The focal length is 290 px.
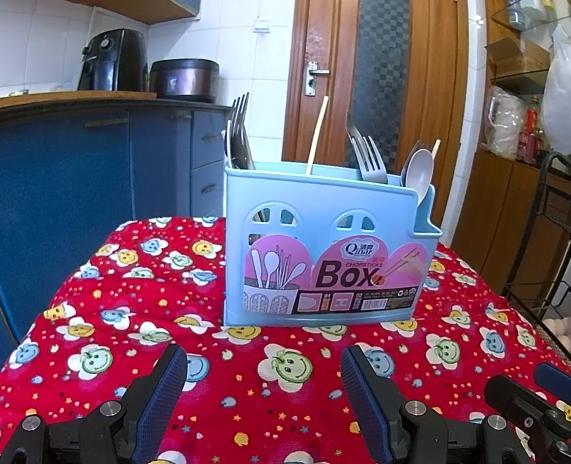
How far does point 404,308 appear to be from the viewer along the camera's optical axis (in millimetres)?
263

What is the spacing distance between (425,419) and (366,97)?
4.747ft

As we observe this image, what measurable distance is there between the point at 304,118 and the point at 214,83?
1.482 ft

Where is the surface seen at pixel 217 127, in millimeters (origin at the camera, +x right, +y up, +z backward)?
(-307, 491, -1284)

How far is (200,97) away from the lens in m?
1.124

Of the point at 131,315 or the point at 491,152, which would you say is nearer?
the point at 131,315

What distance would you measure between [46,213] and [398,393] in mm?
621

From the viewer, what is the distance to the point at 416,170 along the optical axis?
0.867 feet

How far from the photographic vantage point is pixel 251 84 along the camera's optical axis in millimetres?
1323

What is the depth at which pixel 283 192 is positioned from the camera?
7.97 inches

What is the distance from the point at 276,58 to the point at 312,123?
1.239 ft

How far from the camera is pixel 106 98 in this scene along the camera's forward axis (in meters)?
0.526

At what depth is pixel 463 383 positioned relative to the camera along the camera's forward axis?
0.193 meters

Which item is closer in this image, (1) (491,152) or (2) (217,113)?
(1) (491,152)

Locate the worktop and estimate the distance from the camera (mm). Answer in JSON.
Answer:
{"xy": [253, 404], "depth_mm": 170}

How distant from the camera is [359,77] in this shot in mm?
1246

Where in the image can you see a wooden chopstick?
(316, 135)

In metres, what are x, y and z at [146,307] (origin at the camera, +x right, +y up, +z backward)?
(-0.138, -0.072, -0.262)

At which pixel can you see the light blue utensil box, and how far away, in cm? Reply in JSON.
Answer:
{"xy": [329, 251], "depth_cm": 21.7}

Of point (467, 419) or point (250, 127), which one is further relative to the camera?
point (250, 127)
